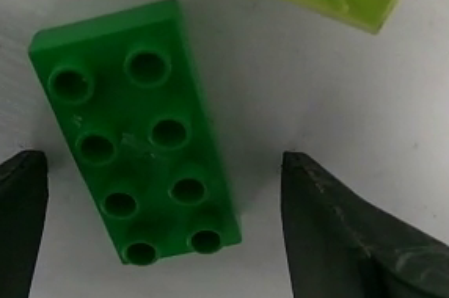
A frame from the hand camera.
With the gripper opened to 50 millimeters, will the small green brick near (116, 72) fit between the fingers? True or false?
true
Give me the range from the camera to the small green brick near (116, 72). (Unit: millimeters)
around 127 millimeters
